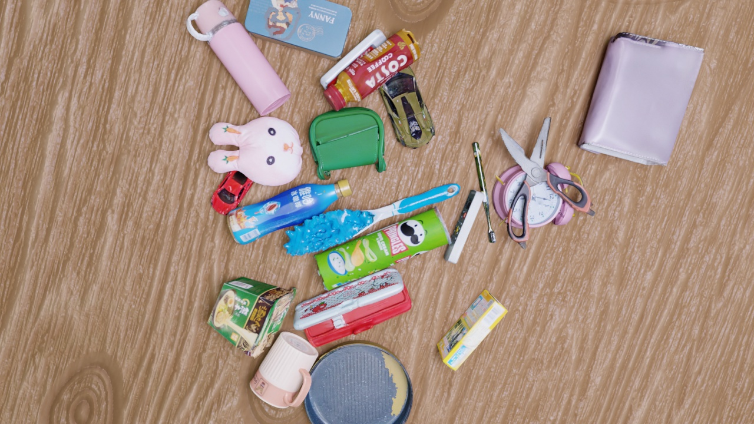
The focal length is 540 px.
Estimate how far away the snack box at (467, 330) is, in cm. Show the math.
Edges: (497, 299), (442, 361)
Actual span across the view ≈ 14.6 cm
Apparent span = sqrt((497 - 442)^2 + (361 - 299)^2) = 83 px
Depth = focal length * actual span / apparent span = 540 * 14.6 / 83 = 95.0 cm
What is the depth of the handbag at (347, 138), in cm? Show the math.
Edges: (309, 142), (384, 142)
Actual span across the view ≈ 13.0 cm
Apparent span = 384 - 309 = 75 px
Depth = focal length * actual span / apparent span = 540 * 13.0 / 75 = 93.6 cm
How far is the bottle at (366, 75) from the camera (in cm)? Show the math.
Edges: (327, 101), (415, 39)
Actual span across the view ≈ 17.9 cm
Apparent span = sqrt((415 - 327)^2 + (101 - 39)^2) = 108 px
Depth = focal length * actual span / apparent span = 540 * 17.9 / 108 = 89.5 cm
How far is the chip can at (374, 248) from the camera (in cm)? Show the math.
Edges: (318, 273), (444, 223)
Actual span across the view ≈ 23.9 cm
Apparent span = sqrt((444 - 318)^2 + (273 - 223)^2) = 136 px
Depth = focal length * actual span / apparent span = 540 * 23.9 / 136 = 94.9 cm
